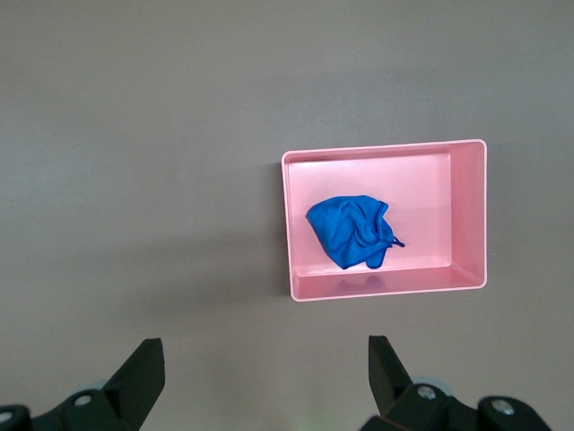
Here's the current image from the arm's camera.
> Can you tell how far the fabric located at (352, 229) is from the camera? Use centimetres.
~61.6 centimetres
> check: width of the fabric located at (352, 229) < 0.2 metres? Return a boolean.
true
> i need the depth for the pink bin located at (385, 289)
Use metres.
~0.592 metres
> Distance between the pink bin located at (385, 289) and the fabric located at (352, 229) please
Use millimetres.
~117 millimetres
